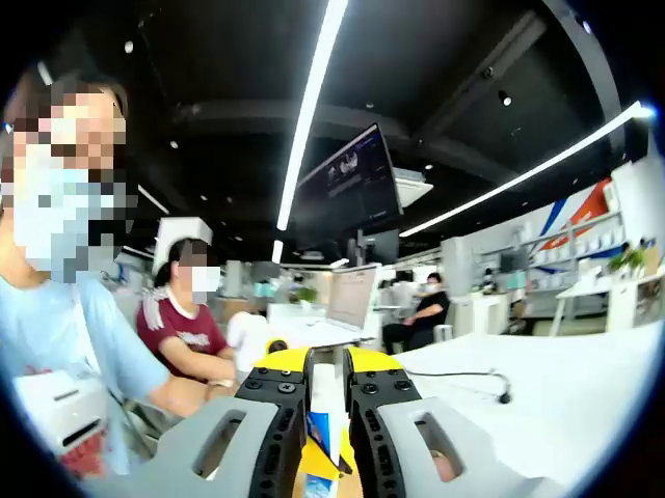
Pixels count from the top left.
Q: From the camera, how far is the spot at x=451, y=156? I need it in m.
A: Around 2.622 m.
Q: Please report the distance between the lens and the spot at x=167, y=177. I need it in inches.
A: Around 116.0 in.
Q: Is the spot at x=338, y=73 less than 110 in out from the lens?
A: Yes.
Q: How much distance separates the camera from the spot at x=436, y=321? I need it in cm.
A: Around 208.5 cm.
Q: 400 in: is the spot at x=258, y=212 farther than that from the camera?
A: No.
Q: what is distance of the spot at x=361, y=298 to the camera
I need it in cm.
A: Around 75.7 cm.
